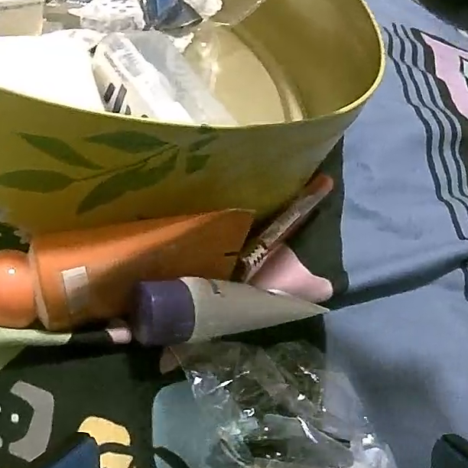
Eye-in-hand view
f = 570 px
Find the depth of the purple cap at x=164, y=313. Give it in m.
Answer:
Looks like 0.190 m.
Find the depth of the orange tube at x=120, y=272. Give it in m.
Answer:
Looks like 0.187 m.
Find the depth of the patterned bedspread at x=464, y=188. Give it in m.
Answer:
Looks like 0.361 m.
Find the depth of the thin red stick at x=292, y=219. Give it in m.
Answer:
Looks like 0.253 m.
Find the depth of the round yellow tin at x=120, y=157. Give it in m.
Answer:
Looks like 0.169 m.
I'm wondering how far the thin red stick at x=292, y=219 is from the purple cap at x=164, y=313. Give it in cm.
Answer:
Straight line: 8.8 cm.
